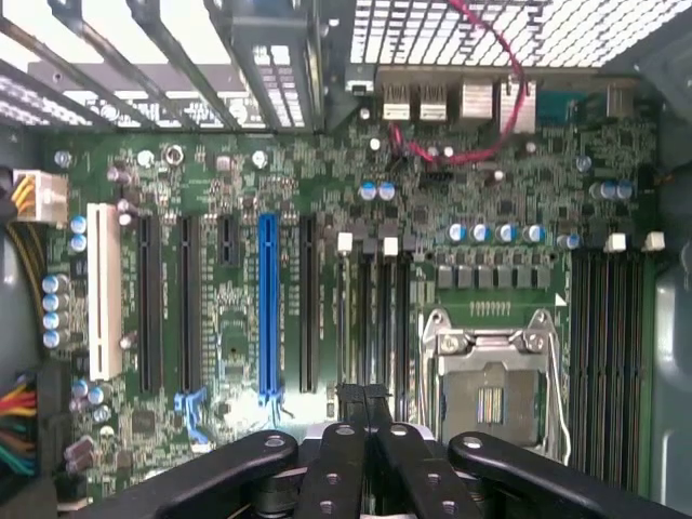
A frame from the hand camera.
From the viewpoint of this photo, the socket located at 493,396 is 0.23 metres away.
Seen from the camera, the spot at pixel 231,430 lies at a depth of 0.22 metres.
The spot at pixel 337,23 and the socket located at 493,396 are 0.19 metres apart.
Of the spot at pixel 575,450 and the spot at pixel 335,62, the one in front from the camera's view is the spot at pixel 335,62.
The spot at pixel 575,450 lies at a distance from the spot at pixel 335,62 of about 0.23 metres.
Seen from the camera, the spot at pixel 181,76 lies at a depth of 0.15 metres.
